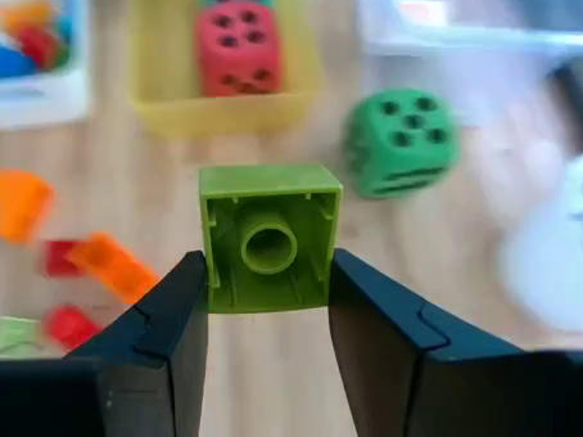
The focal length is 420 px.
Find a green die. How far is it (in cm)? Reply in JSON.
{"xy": [402, 139], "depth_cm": 36.3}
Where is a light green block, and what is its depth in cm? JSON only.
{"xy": [270, 238], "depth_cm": 11.0}
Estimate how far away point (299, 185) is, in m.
0.095
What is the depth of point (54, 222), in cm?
40.5
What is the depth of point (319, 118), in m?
0.460
